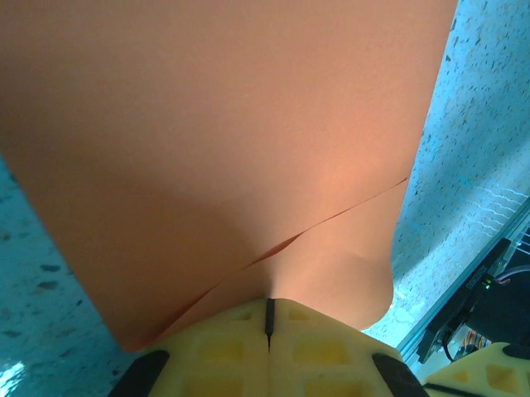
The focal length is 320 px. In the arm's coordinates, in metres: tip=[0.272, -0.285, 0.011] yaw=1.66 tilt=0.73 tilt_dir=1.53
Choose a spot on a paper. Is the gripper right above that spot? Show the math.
Paper: at (180, 136)
Going straight down, the gripper lands at: (263, 311)
Error right in the image ≈ -0.018 m
Error up in the image ≈ 0.059 m
Image right, in the arm's axes = (cos(yaw), sin(yaw)) = (cos(1.66), sin(1.66)) = (-0.089, 0.996)
Image up, in the arm's axes = (-sin(yaw), cos(yaw)) = (-0.996, -0.089)
Move = error right × image right + error up × image up = -0.018 × (-0.089, 0.996) + 0.059 × (-0.996, -0.089) = (-0.057, -0.023) m
New position = tip + move = (0.272, -0.285) + (-0.057, -0.023) = (0.215, -0.308) m
Length of the move = √((-0.057)² + (-0.023)²) = 0.061 m
Lined up (within 0.02 m)? 0.061 ≥ 0.02, so no
